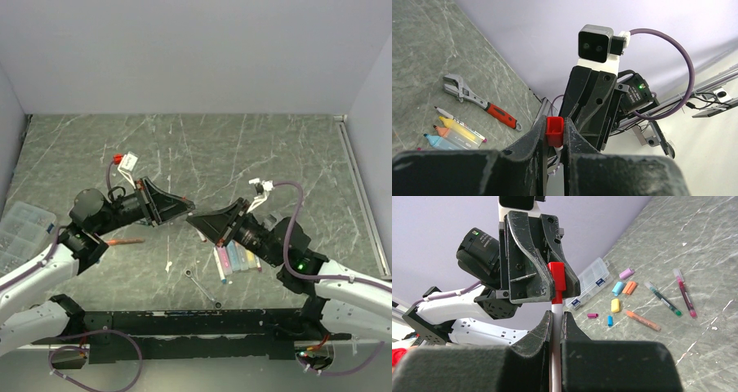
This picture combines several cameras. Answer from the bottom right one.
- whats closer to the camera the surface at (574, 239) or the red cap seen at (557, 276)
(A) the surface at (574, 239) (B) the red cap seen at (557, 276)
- (B) the red cap seen at (557, 276)
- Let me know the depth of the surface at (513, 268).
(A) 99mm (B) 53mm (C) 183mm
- (C) 183mm
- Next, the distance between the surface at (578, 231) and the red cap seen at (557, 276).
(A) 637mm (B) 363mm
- (A) 637mm
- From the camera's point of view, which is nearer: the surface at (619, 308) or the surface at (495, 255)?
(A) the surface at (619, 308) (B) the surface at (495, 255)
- (B) the surface at (495, 255)
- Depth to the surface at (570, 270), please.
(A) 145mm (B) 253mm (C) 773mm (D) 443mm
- (A) 145mm
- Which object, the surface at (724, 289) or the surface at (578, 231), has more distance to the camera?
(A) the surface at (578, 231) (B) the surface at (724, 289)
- (A) the surface at (578, 231)
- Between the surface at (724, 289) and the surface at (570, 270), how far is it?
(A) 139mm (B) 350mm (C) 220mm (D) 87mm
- (B) 350mm
